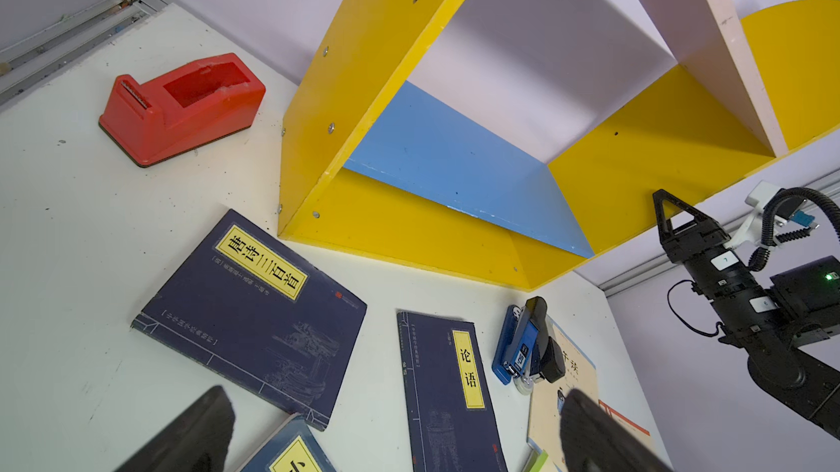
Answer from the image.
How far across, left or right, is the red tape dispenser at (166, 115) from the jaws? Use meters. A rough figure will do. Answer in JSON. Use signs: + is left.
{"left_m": 0.23}
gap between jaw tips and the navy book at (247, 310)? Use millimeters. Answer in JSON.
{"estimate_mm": 284}
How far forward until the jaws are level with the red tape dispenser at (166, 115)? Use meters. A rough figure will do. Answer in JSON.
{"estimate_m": 0.28}
